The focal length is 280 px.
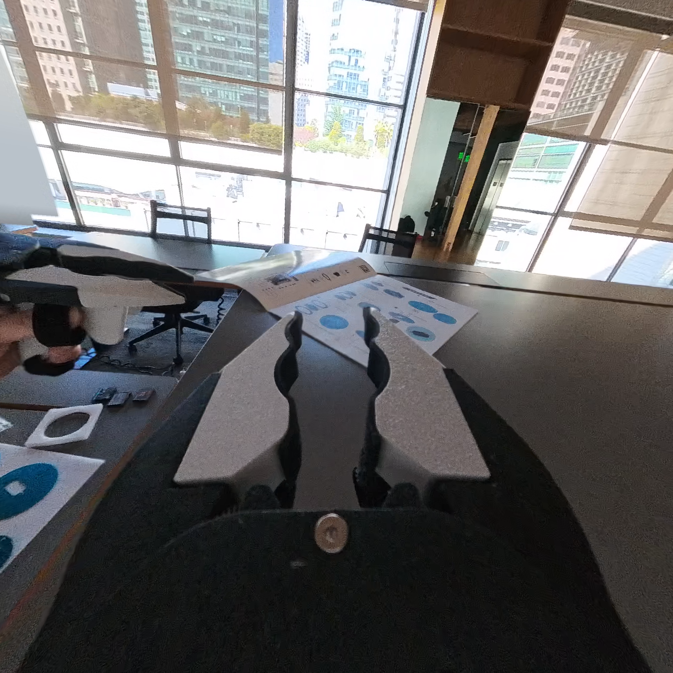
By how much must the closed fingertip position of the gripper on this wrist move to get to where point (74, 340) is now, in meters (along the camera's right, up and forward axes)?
(-0.202, -0.017, 0.066)

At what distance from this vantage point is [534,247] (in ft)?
12.465

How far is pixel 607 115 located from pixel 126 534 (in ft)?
15.259

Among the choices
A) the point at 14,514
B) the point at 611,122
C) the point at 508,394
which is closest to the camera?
the point at 508,394

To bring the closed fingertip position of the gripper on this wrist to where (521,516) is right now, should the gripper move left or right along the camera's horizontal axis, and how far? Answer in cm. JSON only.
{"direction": "right", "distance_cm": 3.8}

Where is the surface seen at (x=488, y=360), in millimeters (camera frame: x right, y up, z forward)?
(188, -30, 350)

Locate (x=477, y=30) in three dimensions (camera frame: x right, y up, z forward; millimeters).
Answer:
(1126, 2438, 2249)

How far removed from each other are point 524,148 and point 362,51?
2.016 meters

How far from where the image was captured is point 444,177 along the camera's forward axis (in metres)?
3.316

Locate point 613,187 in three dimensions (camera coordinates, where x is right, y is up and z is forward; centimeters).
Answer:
(324.7, 174.6, 331.3)

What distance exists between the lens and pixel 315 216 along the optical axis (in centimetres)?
351.0

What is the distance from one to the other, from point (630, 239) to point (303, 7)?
4.622 meters

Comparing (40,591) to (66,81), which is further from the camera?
(66,81)

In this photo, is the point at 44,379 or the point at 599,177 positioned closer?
the point at 44,379

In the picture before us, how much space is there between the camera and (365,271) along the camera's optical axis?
57.4 centimetres

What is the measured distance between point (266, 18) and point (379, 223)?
2143mm

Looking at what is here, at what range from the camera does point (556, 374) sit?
34.3 centimetres

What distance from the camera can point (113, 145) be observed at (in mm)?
3034

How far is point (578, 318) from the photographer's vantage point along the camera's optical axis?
0.517 metres

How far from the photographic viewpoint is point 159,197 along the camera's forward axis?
3317 mm

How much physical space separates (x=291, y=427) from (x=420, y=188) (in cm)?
378.3

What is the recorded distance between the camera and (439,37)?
2.236 meters

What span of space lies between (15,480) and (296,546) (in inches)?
35.67

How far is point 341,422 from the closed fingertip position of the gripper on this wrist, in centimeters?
12.0

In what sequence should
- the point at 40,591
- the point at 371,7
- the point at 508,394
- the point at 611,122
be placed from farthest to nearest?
the point at 611,122
the point at 371,7
the point at 40,591
the point at 508,394

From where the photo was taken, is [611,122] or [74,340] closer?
[74,340]

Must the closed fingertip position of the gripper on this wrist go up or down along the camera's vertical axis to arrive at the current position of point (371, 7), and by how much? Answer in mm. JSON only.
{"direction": "up", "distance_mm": 2975}
